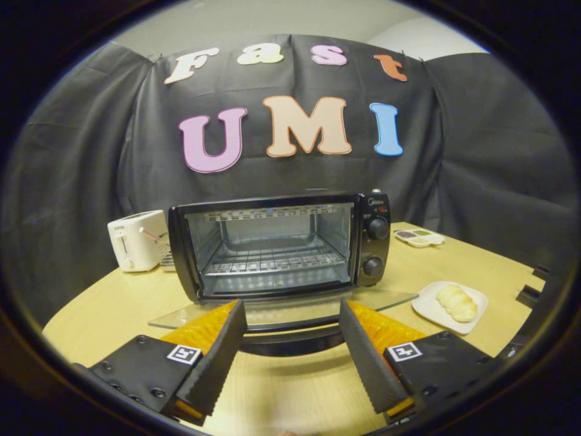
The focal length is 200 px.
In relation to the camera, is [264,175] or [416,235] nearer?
[416,235]

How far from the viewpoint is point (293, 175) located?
0.784m

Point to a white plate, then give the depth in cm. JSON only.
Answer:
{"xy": [427, 308], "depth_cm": 23.8}

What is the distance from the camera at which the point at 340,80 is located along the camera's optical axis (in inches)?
27.18

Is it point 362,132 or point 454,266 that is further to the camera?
point 362,132

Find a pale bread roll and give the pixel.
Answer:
[456,303]

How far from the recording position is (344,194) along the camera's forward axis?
0.917 ft

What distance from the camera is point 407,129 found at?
30.75 inches

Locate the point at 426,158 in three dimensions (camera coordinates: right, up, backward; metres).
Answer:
(0.727, 0.378, -0.834)

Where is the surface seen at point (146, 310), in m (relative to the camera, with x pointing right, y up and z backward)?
(-0.281, -0.201, -0.264)

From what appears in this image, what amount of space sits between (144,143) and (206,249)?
2.605 ft

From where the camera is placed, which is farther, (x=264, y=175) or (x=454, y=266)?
(x=264, y=175)

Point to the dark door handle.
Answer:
(291, 338)

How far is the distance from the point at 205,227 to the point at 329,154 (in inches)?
24.90

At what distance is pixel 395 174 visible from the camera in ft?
2.725

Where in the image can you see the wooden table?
(104, 315)

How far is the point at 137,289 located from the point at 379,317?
49.7cm

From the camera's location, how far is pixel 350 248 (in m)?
0.304

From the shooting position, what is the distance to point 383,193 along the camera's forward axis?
0.291m

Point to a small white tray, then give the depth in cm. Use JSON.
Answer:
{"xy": [419, 238], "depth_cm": 55.6}

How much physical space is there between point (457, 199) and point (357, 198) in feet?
3.046

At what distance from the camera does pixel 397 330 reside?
0.083 m

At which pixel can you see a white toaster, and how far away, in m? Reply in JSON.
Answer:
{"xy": [137, 241], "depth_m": 0.399}
